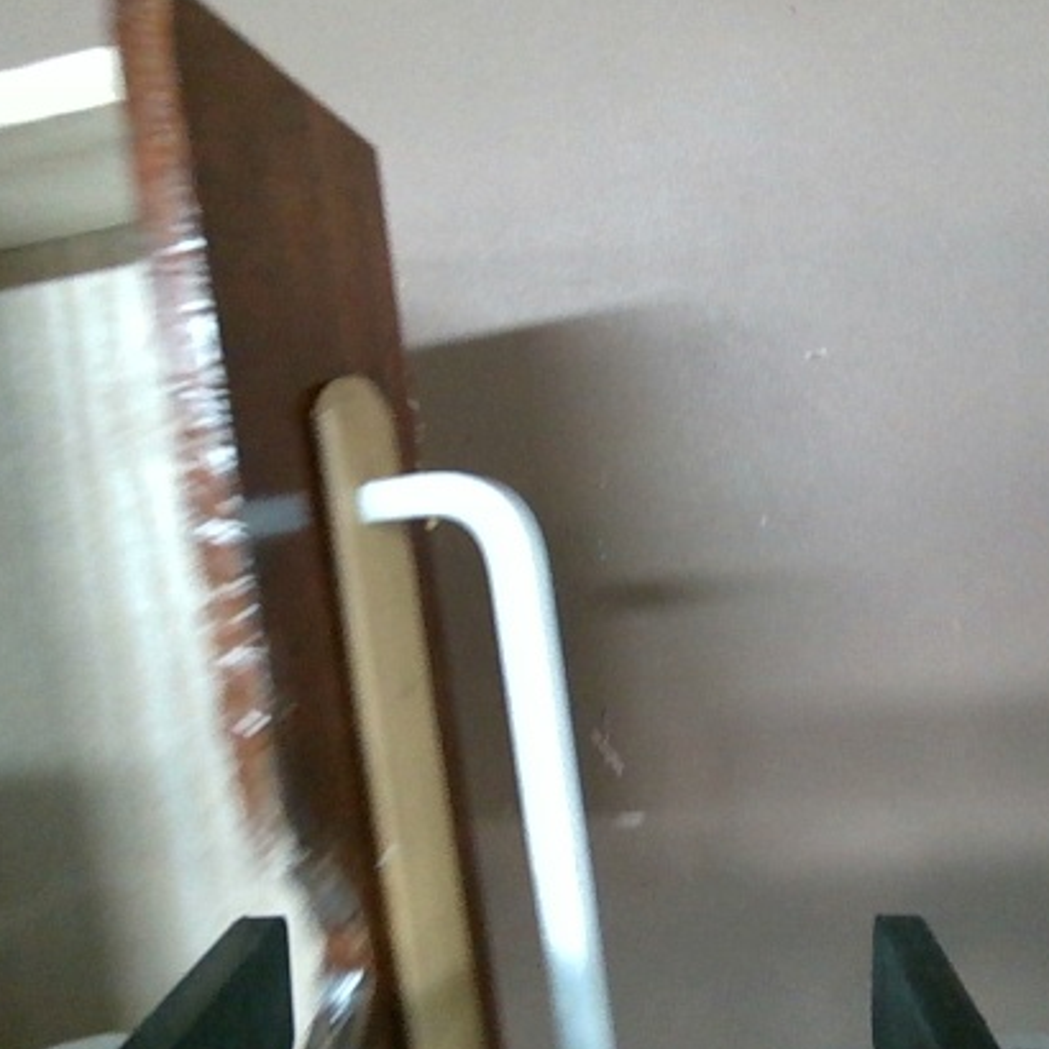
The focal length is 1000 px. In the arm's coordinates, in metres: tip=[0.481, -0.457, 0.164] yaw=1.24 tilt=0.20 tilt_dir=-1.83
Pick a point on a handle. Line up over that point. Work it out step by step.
Handle: pixel (548, 781)
Going straight down, the gripper lands at: (592, 922)
Error right in the image: about -0.007 m
Error up in the image: about 0.025 m
Image right, in the arm's axes = (cos(yaw), sin(yaw)) = (cos(1.24), sin(1.24)) = (0.325, 0.946)
Image up, in the arm's axes = (-sin(yaw), cos(yaw)) = (-0.946, 0.325)
Move = error right * image right + error up * image up = -0.007 * (0.325, 0.946) + 0.025 * (-0.946, 0.325) = (-0.026, 0.002) m
Goal = tip + move = (0.481, -0.457) + (-0.026, 0.002) = (0.455, -0.455) m
Distance to move = sqrt((-0.026)^2 + 0.002^2) = 0.026 m
Already lined up (within 0.02 m)? 0.026 >= 0.02, so no
